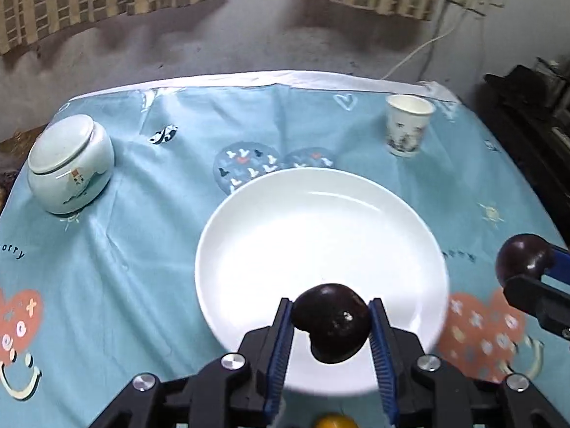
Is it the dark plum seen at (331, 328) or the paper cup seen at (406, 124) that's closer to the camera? Should be the dark plum.
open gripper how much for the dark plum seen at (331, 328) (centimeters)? Looks like 2.5 cm.
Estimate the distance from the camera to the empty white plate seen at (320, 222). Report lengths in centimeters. It's about 34.4 cm away.
